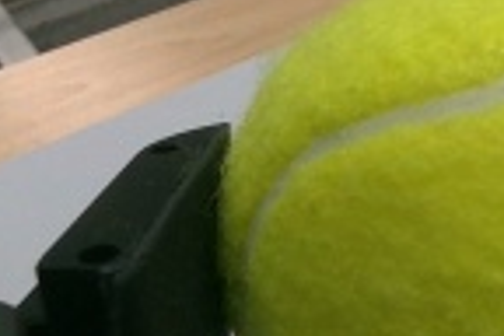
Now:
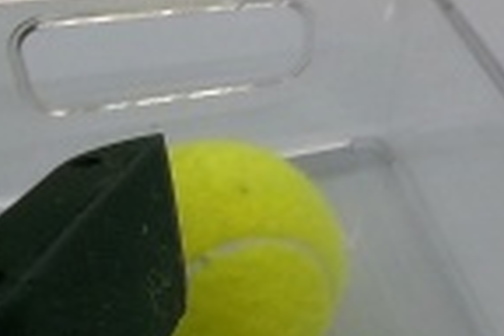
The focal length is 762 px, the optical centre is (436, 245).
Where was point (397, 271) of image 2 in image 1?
out of view
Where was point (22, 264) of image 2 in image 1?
on the gripper
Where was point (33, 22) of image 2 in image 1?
out of view
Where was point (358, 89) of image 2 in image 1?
out of view
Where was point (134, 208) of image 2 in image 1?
on the gripper
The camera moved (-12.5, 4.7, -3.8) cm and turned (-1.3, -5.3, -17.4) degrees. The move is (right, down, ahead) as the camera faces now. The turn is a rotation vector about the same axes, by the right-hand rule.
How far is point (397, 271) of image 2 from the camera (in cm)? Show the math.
Same point in image 1: out of view, so can't triangulate
Depth ≈ 25.3 cm
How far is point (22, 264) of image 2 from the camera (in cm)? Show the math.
Same point in image 1: it moves with the camera, so can't triangulate
Depth ≈ 6.9 cm
